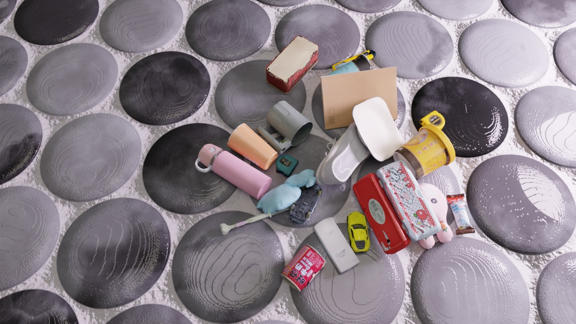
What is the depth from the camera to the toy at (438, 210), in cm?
103.0
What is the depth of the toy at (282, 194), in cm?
103.7
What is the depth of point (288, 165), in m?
1.093
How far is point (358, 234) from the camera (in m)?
1.006
